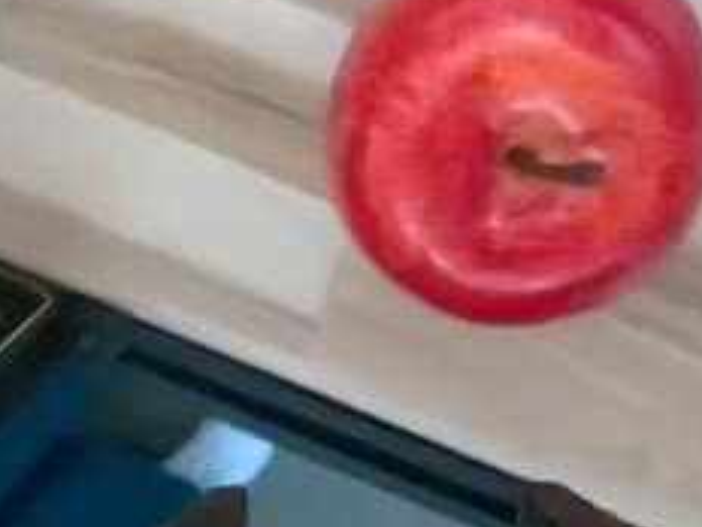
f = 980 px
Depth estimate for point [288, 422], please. 28.9 cm
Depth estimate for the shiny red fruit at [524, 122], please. 18.3 cm
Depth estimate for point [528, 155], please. 18.4 cm
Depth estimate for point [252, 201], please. 26.9 cm
